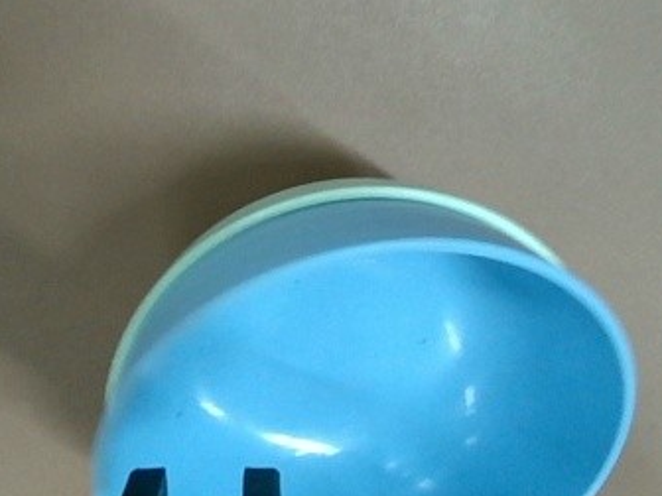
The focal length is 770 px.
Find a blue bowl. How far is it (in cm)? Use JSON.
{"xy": [373, 339], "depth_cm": 22.8}
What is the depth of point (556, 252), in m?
0.263
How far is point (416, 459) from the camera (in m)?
0.226
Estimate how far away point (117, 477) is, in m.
0.174
